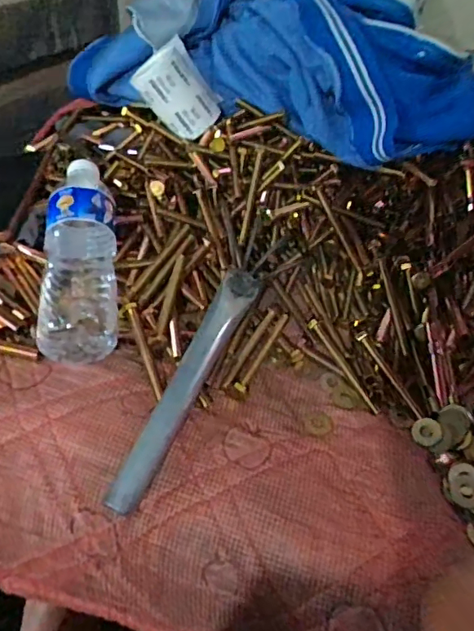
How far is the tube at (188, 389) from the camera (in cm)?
42.4
